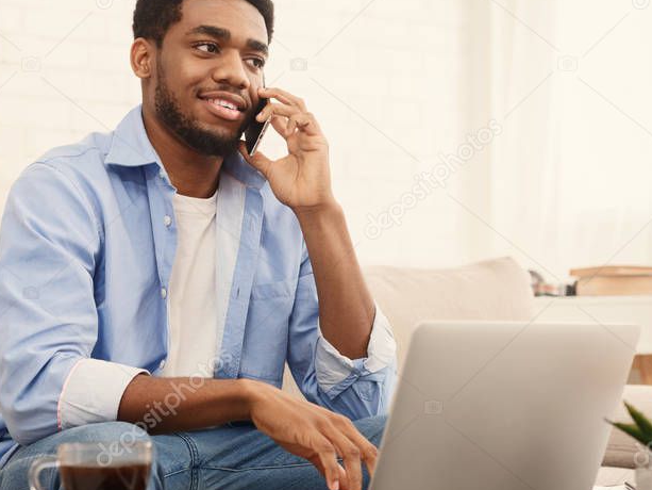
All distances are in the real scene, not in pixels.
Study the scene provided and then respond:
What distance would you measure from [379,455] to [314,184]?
807 millimetres

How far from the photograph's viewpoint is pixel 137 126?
183 cm

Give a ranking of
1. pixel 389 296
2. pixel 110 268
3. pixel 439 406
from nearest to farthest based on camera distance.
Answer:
pixel 439 406
pixel 110 268
pixel 389 296

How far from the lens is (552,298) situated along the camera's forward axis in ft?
10.5

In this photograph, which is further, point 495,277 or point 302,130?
point 495,277

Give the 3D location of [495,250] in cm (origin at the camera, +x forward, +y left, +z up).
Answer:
(409, -57, -2)

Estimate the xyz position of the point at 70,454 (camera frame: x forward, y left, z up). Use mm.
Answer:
(1050, 218, -179)

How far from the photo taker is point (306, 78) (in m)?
3.92

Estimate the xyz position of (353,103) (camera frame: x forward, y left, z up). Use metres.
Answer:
(4.00, -0.09, 0.46)

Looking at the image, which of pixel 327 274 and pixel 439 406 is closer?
pixel 439 406

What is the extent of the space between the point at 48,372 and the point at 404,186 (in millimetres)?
2676

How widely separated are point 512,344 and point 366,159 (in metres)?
2.93

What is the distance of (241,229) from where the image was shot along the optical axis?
186 centimetres

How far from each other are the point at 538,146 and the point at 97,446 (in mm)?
3025

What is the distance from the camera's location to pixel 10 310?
154cm

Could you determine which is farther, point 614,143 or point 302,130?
point 614,143

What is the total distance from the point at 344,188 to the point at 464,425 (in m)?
2.88

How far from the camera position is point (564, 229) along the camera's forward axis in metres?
3.83

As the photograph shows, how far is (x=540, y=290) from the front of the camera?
3313 mm

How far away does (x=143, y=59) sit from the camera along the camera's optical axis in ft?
6.46

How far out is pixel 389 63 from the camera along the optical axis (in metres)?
4.09

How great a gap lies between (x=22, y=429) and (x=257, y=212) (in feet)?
1.77

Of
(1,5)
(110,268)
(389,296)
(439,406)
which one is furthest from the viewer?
(1,5)
